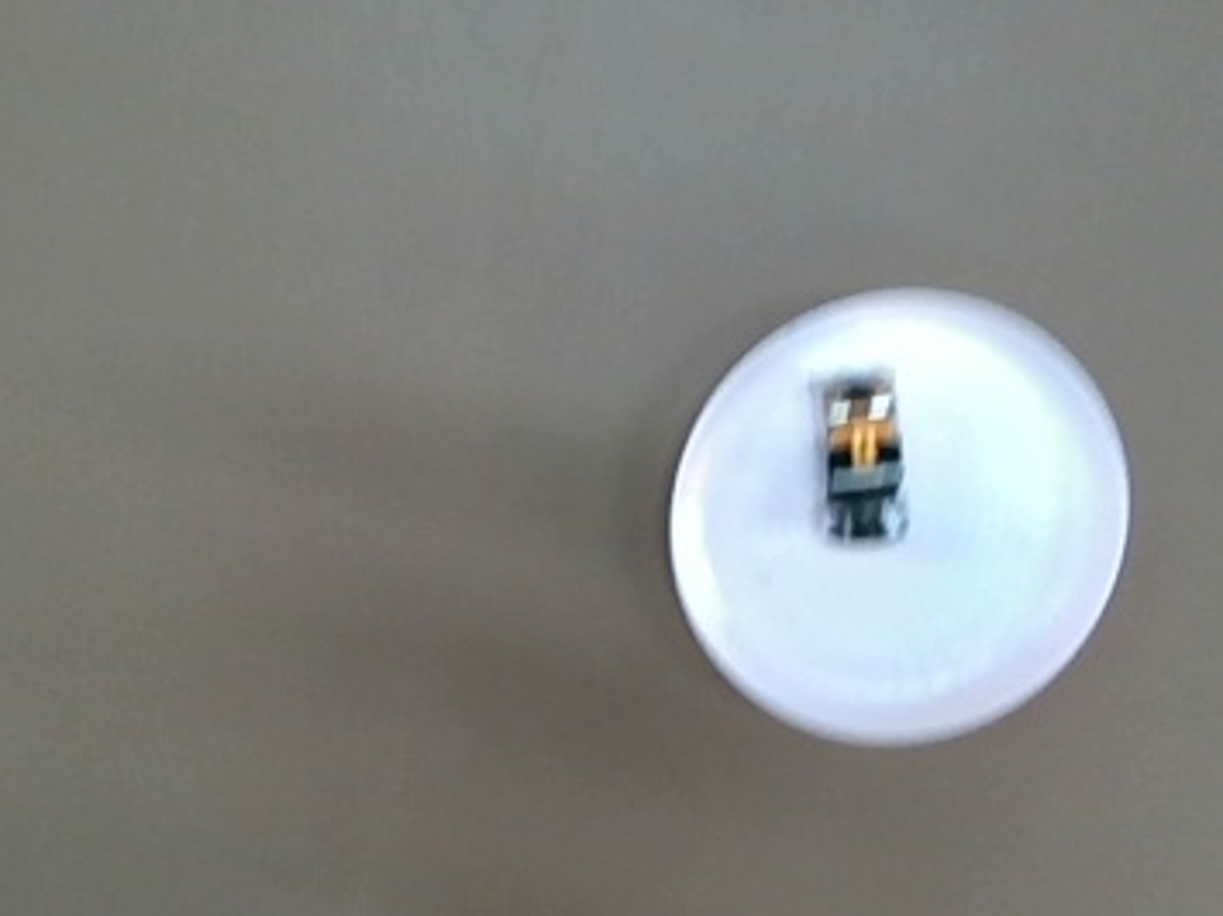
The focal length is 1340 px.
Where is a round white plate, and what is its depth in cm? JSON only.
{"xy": [914, 635], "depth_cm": 56.8}
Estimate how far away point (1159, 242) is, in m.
0.534
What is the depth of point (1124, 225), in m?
0.533
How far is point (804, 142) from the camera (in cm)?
53.0
